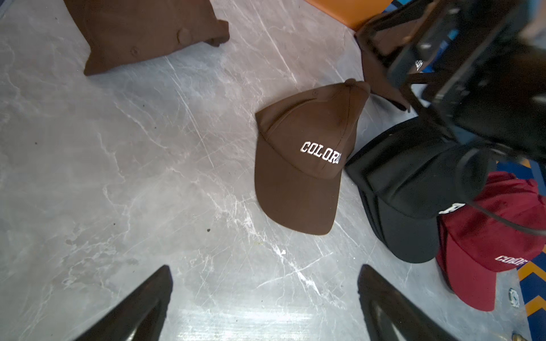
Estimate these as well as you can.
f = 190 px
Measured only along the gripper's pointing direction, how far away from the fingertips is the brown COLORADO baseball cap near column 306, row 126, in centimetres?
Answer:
It's 20.8 centimetres.
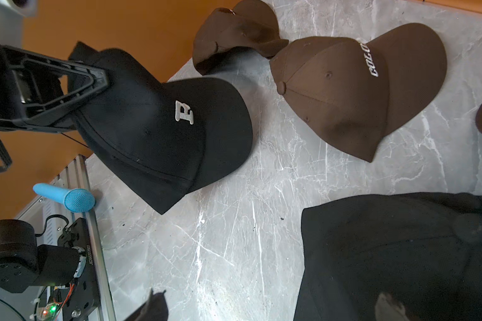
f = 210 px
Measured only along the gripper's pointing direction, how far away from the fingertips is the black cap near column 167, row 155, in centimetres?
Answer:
It's 20.5 centimetres.
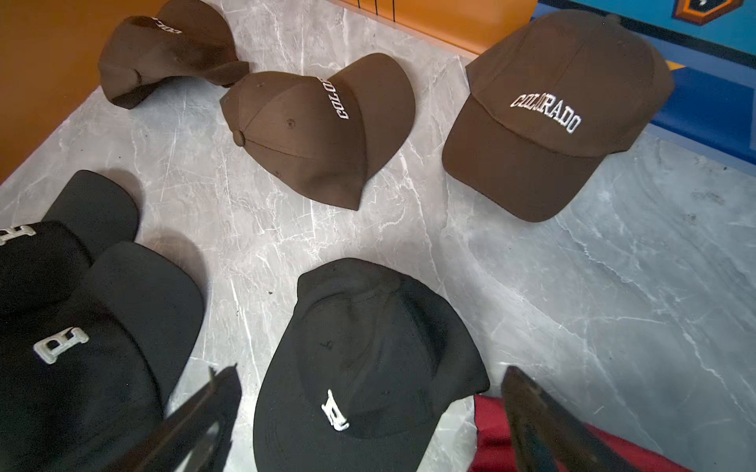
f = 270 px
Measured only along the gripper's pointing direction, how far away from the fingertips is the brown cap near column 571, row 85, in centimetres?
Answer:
It's 23.0 centimetres.
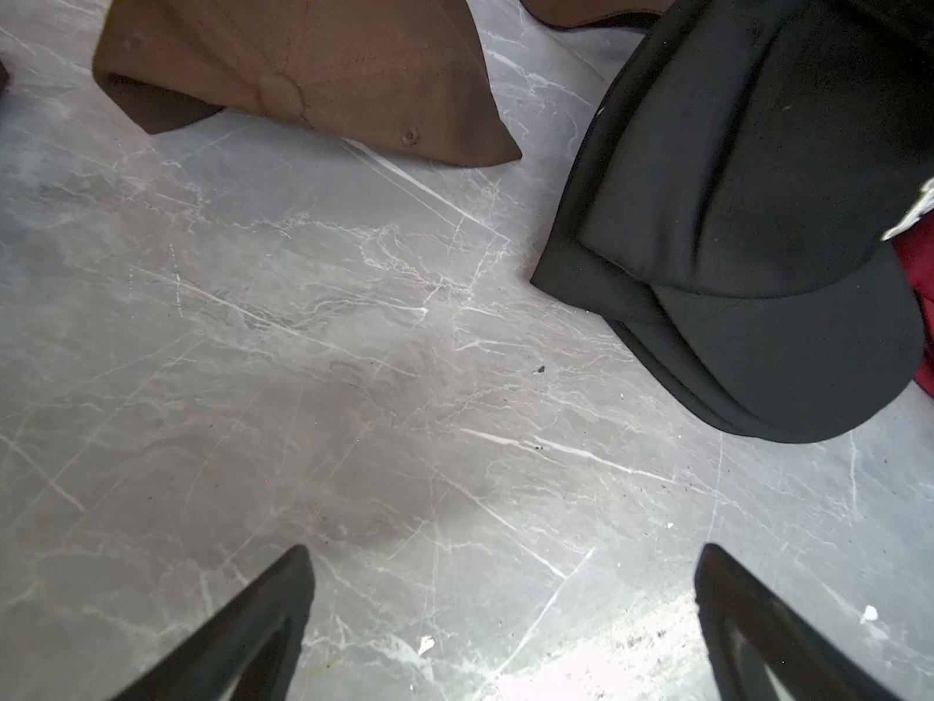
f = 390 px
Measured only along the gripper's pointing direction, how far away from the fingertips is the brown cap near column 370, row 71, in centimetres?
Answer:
It's 14.0 centimetres.
